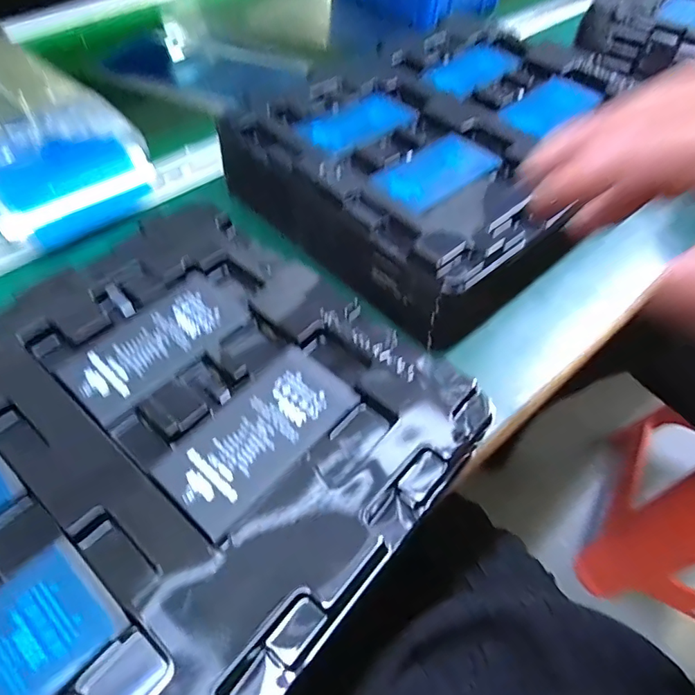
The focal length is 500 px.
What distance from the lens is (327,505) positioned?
0.201m

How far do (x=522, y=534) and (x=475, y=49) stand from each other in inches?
35.55

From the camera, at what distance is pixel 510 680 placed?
355mm

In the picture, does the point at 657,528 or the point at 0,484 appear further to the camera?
the point at 657,528

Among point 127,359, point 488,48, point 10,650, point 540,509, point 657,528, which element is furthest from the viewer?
point 540,509

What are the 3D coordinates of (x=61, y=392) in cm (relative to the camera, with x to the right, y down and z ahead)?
(-13.0, 2.1, 22.7)

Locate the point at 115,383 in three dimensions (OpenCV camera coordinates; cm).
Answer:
(-10.8, 1.7, 23.4)

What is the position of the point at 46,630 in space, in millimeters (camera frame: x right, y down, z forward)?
(-104, 98, 173)

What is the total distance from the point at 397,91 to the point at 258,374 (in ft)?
0.868

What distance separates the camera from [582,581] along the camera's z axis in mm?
947

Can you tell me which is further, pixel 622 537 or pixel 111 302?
pixel 622 537

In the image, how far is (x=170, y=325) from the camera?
0.833 ft

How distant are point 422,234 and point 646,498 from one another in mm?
797

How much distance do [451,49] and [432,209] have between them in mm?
217

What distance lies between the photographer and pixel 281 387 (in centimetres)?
23.2

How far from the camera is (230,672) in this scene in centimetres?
16.4

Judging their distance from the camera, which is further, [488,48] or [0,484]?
[488,48]

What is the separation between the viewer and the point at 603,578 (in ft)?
3.003

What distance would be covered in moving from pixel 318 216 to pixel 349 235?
3.1 centimetres

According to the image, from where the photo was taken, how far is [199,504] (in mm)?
201

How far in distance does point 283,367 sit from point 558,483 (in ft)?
2.903

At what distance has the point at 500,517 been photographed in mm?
1038

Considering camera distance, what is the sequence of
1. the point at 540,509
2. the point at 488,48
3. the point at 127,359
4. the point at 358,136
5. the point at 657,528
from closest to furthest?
the point at 127,359
the point at 358,136
the point at 488,48
the point at 657,528
the point at 540,509
